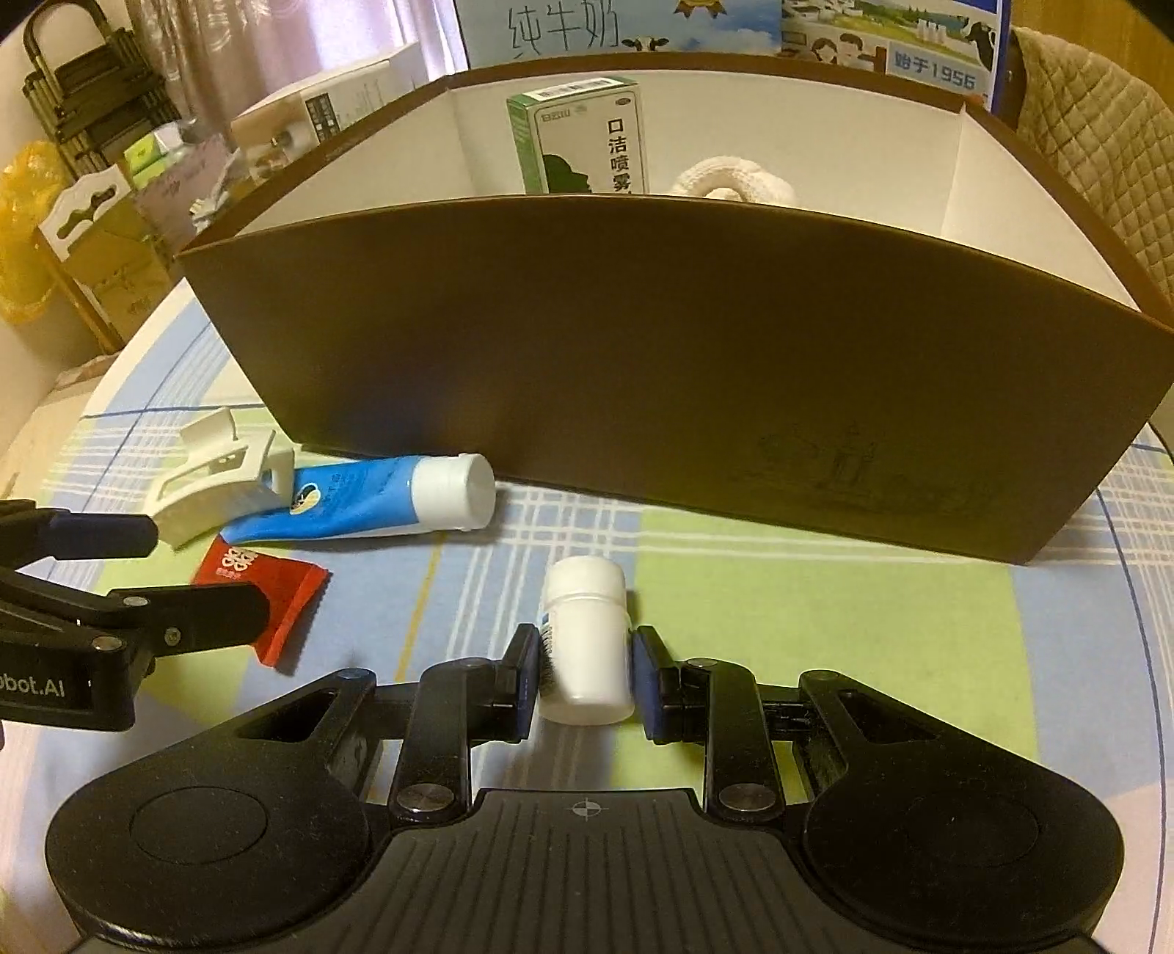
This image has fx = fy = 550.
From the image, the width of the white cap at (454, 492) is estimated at 3.1 centimetres.
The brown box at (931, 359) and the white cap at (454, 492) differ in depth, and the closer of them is the brown box.
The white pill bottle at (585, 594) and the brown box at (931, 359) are 10.8 centimetres apart.
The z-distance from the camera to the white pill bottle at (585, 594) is 13.9 centimetres.
